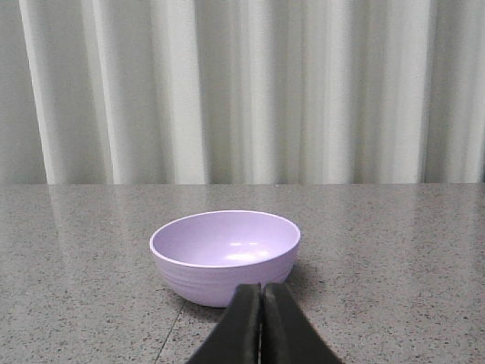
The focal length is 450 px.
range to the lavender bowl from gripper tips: 33.5 centimeters.
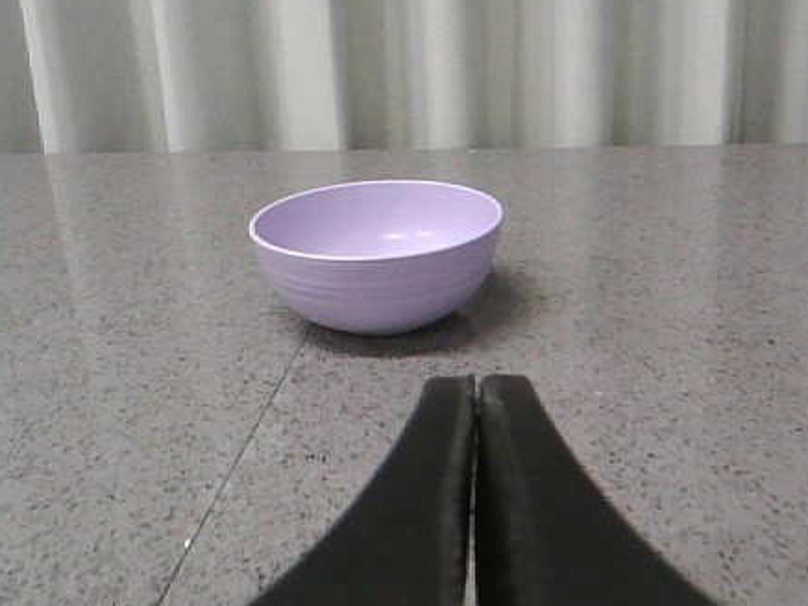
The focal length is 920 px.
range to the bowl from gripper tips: 42.6 centimeters.
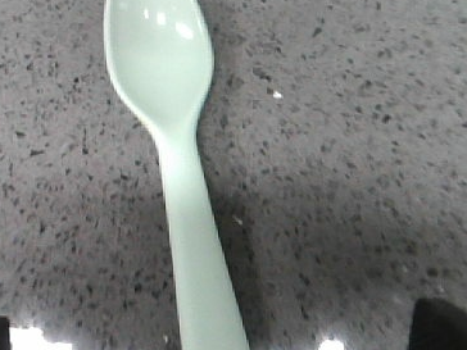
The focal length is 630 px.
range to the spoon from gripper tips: 10.8 centimeters.
